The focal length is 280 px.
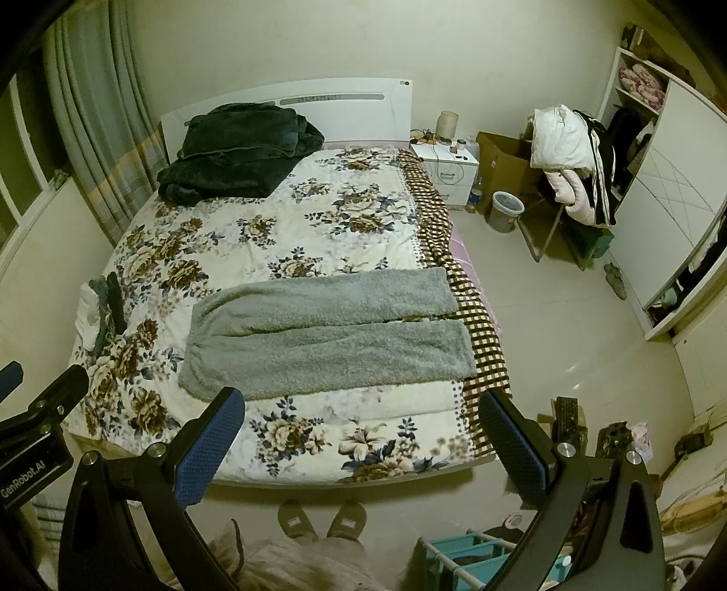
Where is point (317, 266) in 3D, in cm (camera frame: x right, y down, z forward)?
(-17.2, -16.4, 107.7)

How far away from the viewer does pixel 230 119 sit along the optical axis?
1.341 m

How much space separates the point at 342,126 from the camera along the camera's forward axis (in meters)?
1.747

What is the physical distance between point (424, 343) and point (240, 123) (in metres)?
1.669

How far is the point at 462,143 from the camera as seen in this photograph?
1.862 m

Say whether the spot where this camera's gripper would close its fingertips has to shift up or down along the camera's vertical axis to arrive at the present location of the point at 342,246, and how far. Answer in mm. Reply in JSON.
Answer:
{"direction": "up", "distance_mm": 294}

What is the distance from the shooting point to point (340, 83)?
1.505m

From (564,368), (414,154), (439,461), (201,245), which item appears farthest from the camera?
(414,154)

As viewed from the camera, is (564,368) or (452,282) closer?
(452,282)

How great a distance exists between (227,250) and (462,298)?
39.50 inches

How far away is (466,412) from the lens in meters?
0.796

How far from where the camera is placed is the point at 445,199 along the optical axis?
6.732 feet

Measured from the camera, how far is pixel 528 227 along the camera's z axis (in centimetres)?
210.5

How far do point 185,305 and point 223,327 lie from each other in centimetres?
24.4

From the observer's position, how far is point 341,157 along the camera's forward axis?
5.325 feet

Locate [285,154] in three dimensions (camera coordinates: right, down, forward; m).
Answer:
(-0.465, -0.942, 1.486)

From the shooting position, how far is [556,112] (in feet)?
4.178

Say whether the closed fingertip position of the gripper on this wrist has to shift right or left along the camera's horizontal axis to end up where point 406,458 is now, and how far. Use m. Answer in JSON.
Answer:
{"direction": "right", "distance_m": 0.131}

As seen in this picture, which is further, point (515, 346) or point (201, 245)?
point (515, 346)

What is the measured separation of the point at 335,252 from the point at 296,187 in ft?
1.901

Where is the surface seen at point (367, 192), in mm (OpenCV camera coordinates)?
(30, -611, 1386)

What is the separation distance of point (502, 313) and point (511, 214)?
0.812 m

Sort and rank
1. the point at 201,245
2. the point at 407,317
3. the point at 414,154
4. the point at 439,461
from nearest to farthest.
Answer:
the point at 439,461
the point at 407,317
the point at 201,245
the point at 414,154

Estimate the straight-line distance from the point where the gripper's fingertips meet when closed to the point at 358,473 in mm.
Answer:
732

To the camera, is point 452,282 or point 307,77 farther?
point 307,77

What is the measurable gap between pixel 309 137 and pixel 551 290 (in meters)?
2.071

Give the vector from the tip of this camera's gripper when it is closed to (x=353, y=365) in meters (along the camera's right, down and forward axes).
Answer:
(-0.026, 0.138, 0.717)
